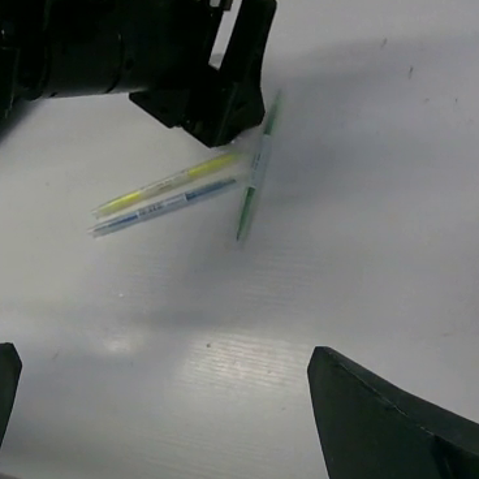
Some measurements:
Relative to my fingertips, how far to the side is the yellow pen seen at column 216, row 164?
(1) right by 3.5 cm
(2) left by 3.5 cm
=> 1
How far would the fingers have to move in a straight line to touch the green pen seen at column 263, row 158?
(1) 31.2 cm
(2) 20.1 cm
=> 1
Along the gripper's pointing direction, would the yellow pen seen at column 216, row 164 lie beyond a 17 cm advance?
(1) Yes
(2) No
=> 1
